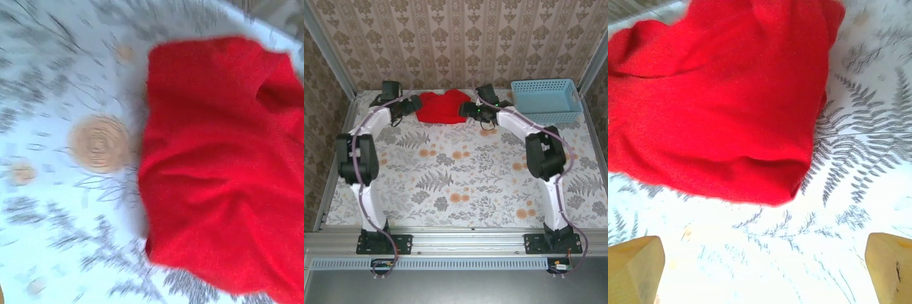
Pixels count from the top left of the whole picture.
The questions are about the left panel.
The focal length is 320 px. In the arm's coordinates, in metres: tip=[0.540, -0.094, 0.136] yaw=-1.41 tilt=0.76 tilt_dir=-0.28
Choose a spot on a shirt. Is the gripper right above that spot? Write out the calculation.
Shirt: pixel (259, 183)
Spot straight below the gripper: (90, 262)
Gap right in the picture ≈ 0.090 m
Gap up in the picture ≈ 0.045 m
Picture right, in the arm's axes = (cos(yaw), sin(yaw)) = (cos(-1.41), sin(-1.41)) = (0.160, -0.987)
Picture up, in the arm's axes = (-sin(yaw), cos(yaw)) = (0.987, 0.160)
Move = gap right × picture right + gap up × picture up = 0.090 × (0.160, -0.987) + 0.045 × (0.987, 0.160) = (0.059, -0.082) m
Target = tip + move = (0.540, -0.094) + (0.059, -0.082) = (0.599, -0.176) m
Distance to move = √(0.059² + (-0.082)²) = 0.101 m
Lined up (within 0.02 m)? 0.101 ≥ 0.02, so no
